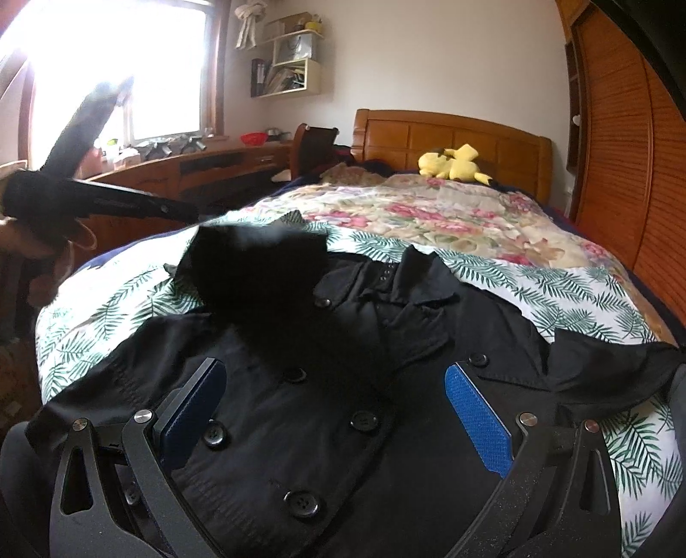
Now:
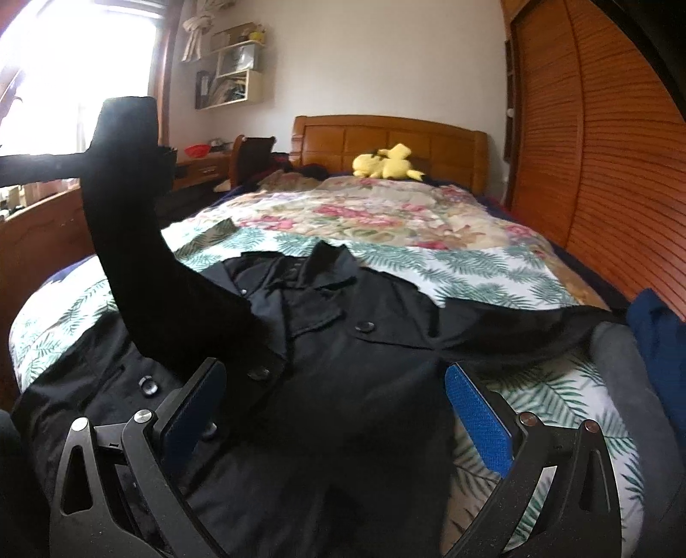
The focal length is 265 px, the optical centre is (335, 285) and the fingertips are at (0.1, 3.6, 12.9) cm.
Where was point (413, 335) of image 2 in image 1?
[527, 372]
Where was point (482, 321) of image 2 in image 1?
[592, 360]
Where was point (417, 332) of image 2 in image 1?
[532, 368]
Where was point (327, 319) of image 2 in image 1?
[433, 346]
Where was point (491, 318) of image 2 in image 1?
[597, 356]
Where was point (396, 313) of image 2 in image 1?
[506, 344]
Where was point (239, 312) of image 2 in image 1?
[324, 329]
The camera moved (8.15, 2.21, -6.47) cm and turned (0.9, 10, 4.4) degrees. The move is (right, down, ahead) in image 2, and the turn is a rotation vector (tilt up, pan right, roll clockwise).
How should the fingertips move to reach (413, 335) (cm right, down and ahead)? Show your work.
Same point in image 1: (527, 372)
Lens distortion: too large to triangulate
Depth ~ 32.4 cm
Right of the camera ~ 9.9 cm
Down from the camera ~ 6.4 cm
Offset = (right, down, depth) - fingertips = (9.9, 6.4, 32.4) - (0.1, 3.6, 12.9) = (9.8, 2.8, 19.5) cm
Would the fingertips close on that exact spot? no
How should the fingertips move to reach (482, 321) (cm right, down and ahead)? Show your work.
Same point in image 1: (592, 360)
Lens distortion: too large to triangulate
Depth ~ 29.5 cm
Right of the camera ~ 18.5 cm
Down from the camera ~ 4.6 cm
Offset = (right, down, depth) - fingertips = (18.5, 4.6, 29.5) - (0.1, 3.6, 12.9) = (18.4, 1.0, 16.6) cm
Would the fingertips close on that exact spot? no
